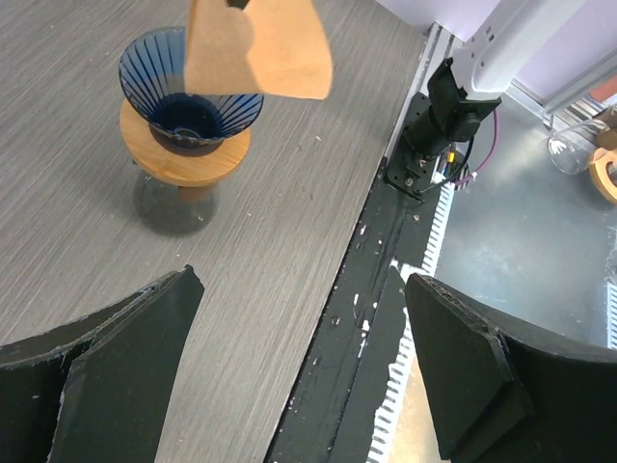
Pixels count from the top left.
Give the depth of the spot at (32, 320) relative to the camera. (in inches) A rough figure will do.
13 in
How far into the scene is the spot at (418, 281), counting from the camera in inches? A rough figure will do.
5 in
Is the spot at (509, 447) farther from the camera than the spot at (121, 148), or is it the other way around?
the spot at (121, 148)
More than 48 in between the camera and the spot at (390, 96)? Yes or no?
no
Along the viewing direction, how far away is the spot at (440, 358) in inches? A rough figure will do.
4 in
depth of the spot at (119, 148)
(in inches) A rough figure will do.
16 in
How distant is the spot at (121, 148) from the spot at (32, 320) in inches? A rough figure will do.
8 in
